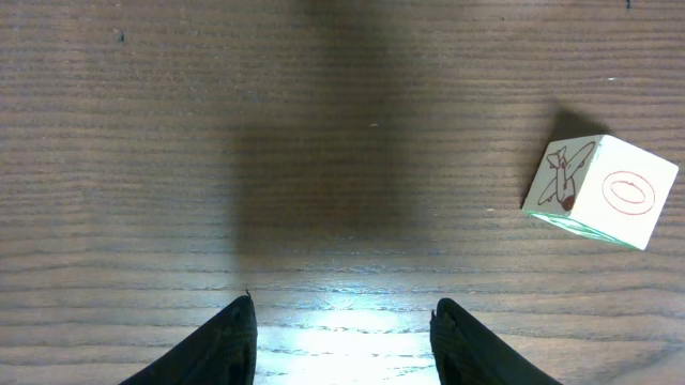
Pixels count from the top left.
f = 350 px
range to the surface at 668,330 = 5.8 inches
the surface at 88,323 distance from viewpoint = 5.1 inches
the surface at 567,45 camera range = 5.5 inches
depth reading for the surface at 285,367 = 5.4 inches
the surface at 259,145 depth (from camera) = 5.2 inches
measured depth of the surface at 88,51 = 5.0 inches
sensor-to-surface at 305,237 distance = 5.3 inches
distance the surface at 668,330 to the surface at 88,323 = 9.3 inches
